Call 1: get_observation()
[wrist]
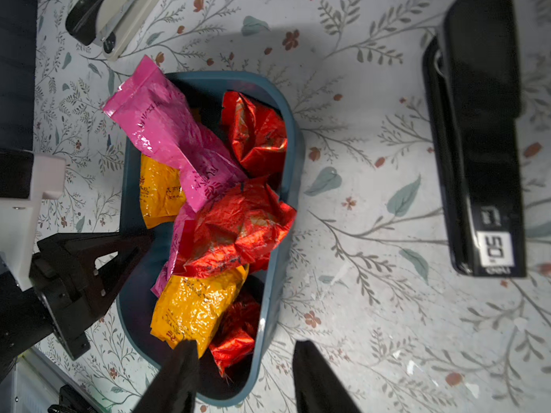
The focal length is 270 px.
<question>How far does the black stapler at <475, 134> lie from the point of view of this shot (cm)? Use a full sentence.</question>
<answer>Measured from the camera, the black stapler at <475, 134> is 15.6 centimetres away.</answer>
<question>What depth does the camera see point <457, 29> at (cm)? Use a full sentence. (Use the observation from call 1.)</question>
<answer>The range from the camera to point <457, 29> is 14.7 centimetres.</answer>
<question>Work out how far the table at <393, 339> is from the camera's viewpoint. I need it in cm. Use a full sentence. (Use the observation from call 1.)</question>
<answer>The scene depth at the table at <393, 339> is 22.2 centimetres.</answer>
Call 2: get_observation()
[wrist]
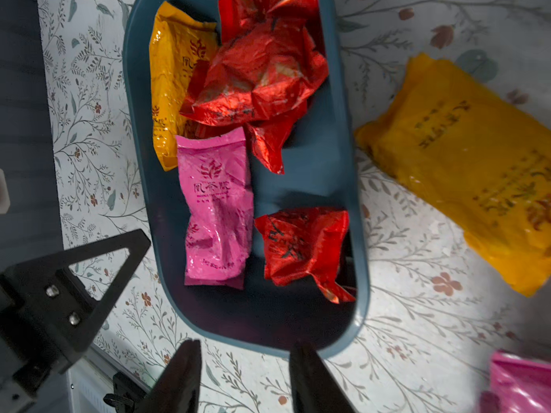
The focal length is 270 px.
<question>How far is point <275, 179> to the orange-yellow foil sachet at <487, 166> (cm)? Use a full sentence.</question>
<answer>The vector from point <275, 179> to the orange-yellow foil sachet at <487, 166> has a length of 13.4 centimetres.</answer>
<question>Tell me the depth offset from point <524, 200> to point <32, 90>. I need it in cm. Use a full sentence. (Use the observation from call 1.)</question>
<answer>Subtracting the depth of point <524, 200> from that of point <32, 90> gives 29.2 centimetres.</answer>
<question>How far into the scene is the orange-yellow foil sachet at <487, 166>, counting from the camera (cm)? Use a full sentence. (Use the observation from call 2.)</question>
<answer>The distance between the lens and the orange-yellow foil sachet at <487, 166> is 13.3 centimetres.</answer>
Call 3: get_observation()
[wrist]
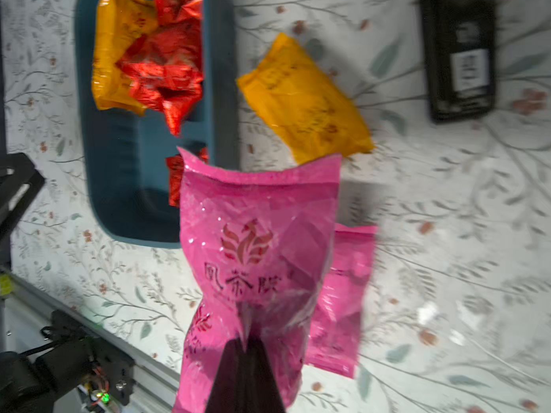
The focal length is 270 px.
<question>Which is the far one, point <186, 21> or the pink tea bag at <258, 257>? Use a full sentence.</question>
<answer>Of point <186, 21> and the pink tea bag at <258, 257>, the one farther from the camera is point <186, 21>.</answer>
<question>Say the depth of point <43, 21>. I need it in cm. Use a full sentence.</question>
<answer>Point <43, 21> is at a depth of 37.7 centimetres.</answer>
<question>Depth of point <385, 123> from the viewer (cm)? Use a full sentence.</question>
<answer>Judging by eye, point <385, 123> is 22.1 centimetres from the camera.</answer>
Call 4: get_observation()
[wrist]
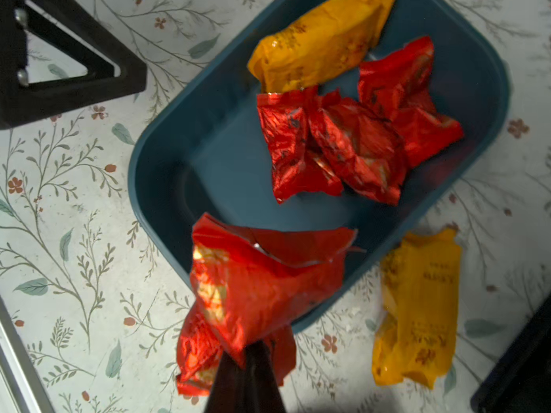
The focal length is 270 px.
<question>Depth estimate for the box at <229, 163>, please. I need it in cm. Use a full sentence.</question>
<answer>The range from the camera to the box at <229, 163> is 24.0 centimetres.</answer>
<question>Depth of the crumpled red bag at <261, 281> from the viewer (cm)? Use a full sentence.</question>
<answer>The crumpled red bag at <261, 281> has a depth from the camera of 7.9 centimetres.</answer>
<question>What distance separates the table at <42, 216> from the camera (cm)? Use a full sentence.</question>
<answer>From the viewpoint of this photo, the table at <42, 216> is 22.9 centimetres away.</answer>
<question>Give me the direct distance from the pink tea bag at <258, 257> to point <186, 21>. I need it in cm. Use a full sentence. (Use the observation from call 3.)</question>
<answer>Going straight from the pink tea bag at <258, 257> to point <186, 21> covers 24.1 centimetres.</answer>
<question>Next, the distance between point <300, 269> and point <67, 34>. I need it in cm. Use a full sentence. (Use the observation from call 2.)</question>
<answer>Measured in 3D, the distance from point <300, 269> to point <67, 34> is 45.2 centimetres.</answer>
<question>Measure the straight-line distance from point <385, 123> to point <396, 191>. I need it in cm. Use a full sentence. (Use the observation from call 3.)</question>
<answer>The straight-line distance between point <385, 123> and point <396, 191> is 5.1 centimetres.</answer>
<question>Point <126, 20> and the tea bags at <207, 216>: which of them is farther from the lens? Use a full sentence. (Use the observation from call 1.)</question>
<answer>Checking point <126, 20> against the tea bags at <207, 216>, the farther from the camera turns out to be point <126, 20>.</answer>
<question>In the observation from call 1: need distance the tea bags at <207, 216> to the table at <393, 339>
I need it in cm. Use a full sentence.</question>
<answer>distance from the tea bags at <207, 216> to the table at <393, 339> is roughly 17.1 centimetres</answer>
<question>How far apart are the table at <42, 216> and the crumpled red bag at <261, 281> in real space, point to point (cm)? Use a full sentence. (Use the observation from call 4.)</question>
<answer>The real-world distance between the table at <42, 216> and the crumpled red bag at <261, 281> is approximately 26.3 centimetres.</answer>
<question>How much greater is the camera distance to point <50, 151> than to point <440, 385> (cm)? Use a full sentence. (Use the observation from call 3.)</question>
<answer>The depth gap between point <440, 385> and the farther point <50, 151> is 18.0 centimetres.</answer>
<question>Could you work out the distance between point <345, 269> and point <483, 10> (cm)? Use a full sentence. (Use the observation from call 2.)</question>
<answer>In the real scene, point <345, 269> and point <483, 10> are separated by 15.8 centimetres, point to point.</answer>
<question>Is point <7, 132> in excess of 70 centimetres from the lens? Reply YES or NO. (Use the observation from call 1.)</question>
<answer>NO</answer>
